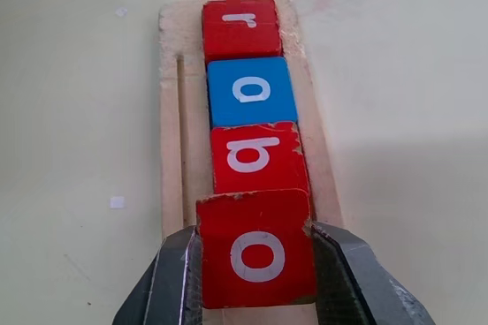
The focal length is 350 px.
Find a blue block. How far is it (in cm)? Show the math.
Position in the image: (240, 83)
Edges: (209, 94), (291, 88)
Apparent size = √((291 - 209)² + (94 - 88)²) = 82 px
Actual size ≈ 3.0 cm
Depth = focal length · actual size / apparent size = 350 · 3.0 / 82 = 12.8 cm
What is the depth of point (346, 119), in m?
0.133
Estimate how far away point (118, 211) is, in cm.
12.2
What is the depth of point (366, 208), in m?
0.118
